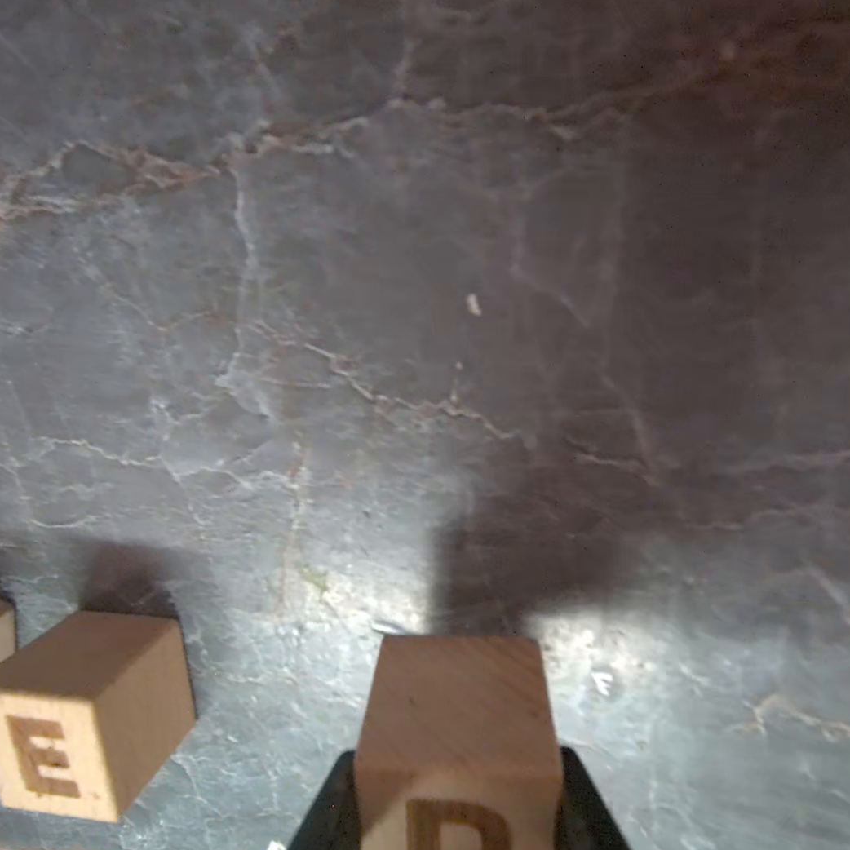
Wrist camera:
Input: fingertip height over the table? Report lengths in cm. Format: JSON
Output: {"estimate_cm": 3.2}
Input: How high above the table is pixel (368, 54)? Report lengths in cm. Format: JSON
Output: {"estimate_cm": 0.0}
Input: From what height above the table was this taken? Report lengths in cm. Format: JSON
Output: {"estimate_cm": 10.7}
